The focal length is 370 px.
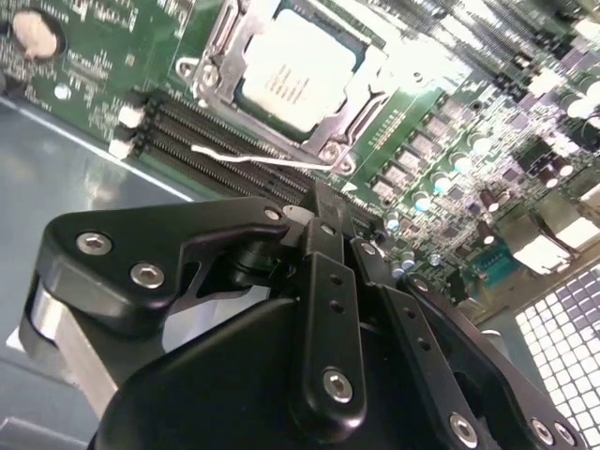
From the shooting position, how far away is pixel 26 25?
0.17m

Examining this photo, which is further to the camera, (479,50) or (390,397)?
(479,50)

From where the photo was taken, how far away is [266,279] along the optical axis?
0.374 feet

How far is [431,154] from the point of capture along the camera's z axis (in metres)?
0.19

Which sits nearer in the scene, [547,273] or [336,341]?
[336,341]

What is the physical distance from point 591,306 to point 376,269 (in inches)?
4.89

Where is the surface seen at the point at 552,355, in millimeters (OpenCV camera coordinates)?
(121, 64, 175)

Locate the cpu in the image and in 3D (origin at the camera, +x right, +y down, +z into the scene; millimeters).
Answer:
(295, 81), at (-1, -65, 171)

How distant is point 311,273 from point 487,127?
0.14 m

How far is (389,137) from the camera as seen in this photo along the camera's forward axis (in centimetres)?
19.0

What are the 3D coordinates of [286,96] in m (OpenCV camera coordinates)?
(-0.006, -0.060, 0.176)

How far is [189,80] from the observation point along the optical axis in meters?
0.18

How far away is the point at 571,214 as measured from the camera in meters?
0.18

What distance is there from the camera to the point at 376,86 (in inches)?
6.80

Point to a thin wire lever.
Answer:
(271, 160)

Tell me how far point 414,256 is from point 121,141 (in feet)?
0.60

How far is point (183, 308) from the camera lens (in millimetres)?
95

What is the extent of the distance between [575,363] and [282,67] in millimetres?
187

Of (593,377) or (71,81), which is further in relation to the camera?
(71,81)
